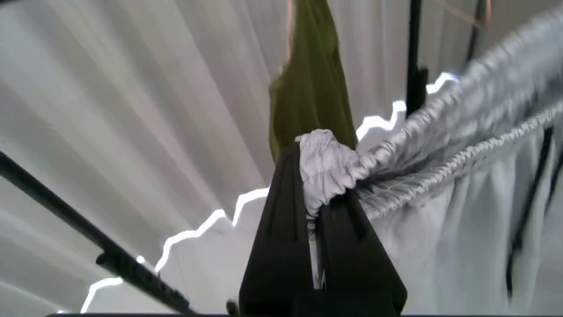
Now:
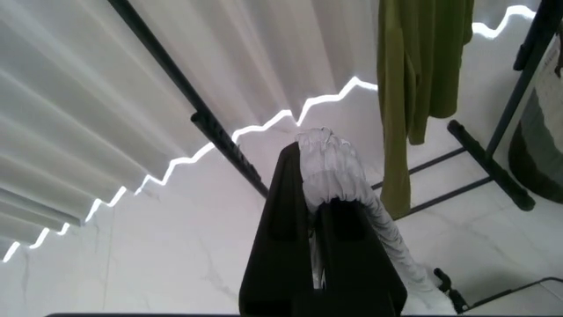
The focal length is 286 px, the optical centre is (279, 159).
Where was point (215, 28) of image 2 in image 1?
[136, 144]
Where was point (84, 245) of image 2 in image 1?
out of view
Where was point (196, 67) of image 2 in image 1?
[118, 182]
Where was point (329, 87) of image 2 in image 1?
[258, 183]
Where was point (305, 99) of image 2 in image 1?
[237, 197]
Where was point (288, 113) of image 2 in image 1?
[222, 214]
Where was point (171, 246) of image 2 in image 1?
out of view
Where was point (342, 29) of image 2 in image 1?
[262, 133]
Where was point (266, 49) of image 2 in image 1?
[191, 158]
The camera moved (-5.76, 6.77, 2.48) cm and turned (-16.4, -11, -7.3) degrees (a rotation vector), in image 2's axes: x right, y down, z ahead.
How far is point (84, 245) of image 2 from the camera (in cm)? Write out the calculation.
Same point in image 1: out of view, so can't triangulate
Estimated depth ≈ 145.5 cm
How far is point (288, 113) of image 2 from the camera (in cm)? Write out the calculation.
Same point in image 1: (222, 214)
Lens distortion: small
Without the rotation = (222, 214) rotated by (16.4, 11, 7.3) degrees = (277, 127)
Parallax in y = 127 − 113 = 14 px
Pixels from centre = 127 − 159 = -32 px
Depth = (focal length × move down − pixels from centre × move ahead) ÷ parallax = (286 × 6.77 − (-32) × 2.48) ÷ 14 = (1936.22 − (-79.36)) ÷ 14 = 2015.58 ÷ 14 = 144.0 cm
